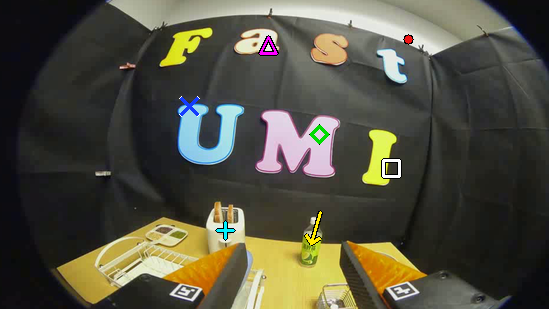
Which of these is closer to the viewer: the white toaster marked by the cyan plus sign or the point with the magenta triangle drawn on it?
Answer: The white toaster marked by the cyan plus sign, by the look of it.
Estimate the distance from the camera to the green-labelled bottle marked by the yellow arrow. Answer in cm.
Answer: 52 centimeters.
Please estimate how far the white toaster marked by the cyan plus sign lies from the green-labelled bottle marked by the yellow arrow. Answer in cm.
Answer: About 26 centimeters apart.
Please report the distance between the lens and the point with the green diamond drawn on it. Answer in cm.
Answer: Maybe 82 centimeters.
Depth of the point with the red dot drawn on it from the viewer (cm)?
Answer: Around 85 centimeters.
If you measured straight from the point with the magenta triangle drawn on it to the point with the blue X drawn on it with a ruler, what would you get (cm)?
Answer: 52 centimeters
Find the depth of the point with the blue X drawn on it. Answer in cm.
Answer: I'd say 83 centimeters.
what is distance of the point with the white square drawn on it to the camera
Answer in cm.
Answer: Looks like 82 centimeters.
